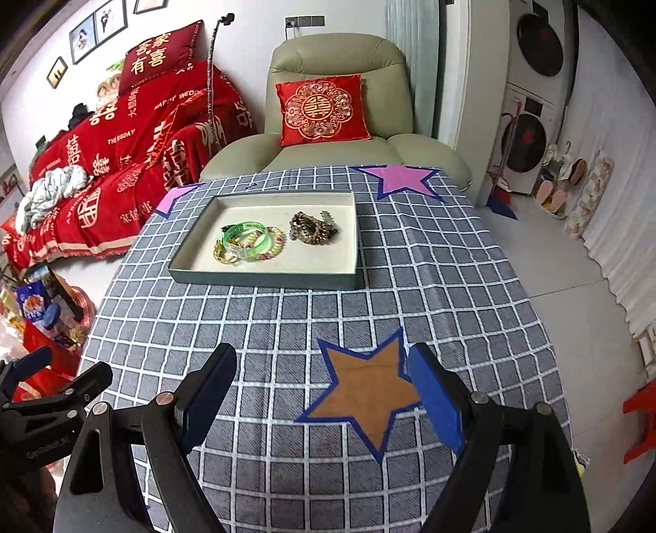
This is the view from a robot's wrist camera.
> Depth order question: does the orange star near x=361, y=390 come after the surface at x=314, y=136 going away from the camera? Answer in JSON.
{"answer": false}
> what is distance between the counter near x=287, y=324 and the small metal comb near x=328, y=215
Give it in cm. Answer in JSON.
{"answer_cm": 22.2}
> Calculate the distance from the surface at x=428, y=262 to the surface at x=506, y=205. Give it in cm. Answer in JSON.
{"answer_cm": 147.5}
